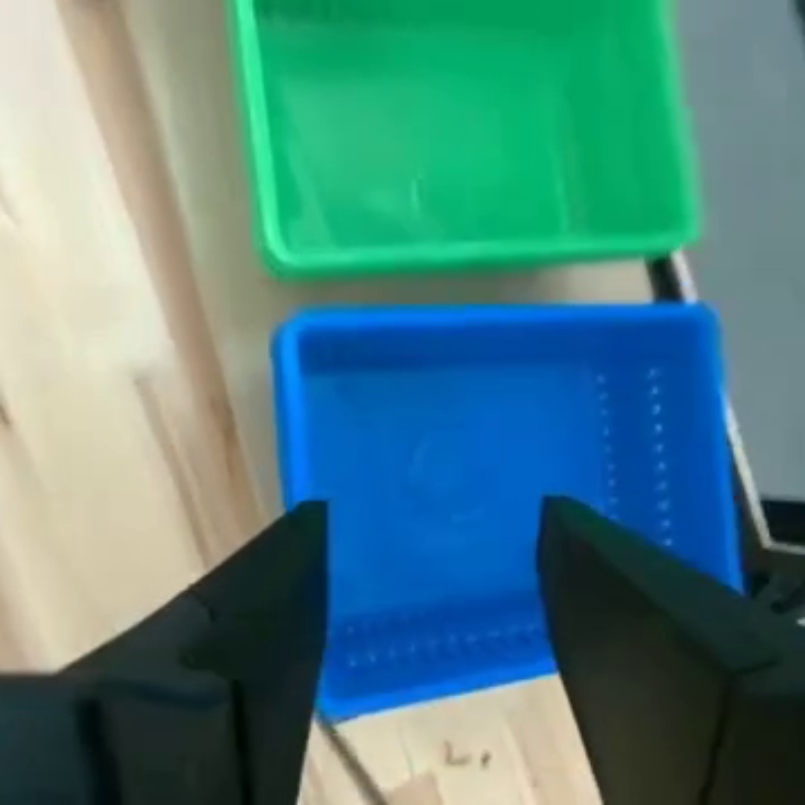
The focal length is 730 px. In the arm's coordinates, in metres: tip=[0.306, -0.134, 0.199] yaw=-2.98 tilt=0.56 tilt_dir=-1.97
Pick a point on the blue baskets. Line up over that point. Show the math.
Blue baskets: pixel (493, 425)
Where the gripper would land: (231, 498)
Gap right in the image: about 0.099 m
Gap up in the image: about 0.029 m
Image right, in the arm's axes = (cos(yaw), sin(yaw)) = (cos(-2.98), sin(-2.98)) = (-0.987, -0.161)
Image up, in the arm's axes = (-sin(yaw), cos(yaw)) = (0.161, -0.987)
Move = gap right * image right + gap up * image up = 0.099 * (-0.987, -0.161) + 0.029 * (0.161, -0.987) = (-0.093, -0.045) m
New position = tip + move = (0.306, -0.134) + (-0.093, -0.045) = (0.213, -0.179) m
Length of the move = sqrt((-0.093)^2 + (-0.045)^2) = 0.103 m
Already lined up (within 0.02 m)? 0.103 >= 0.02, so no
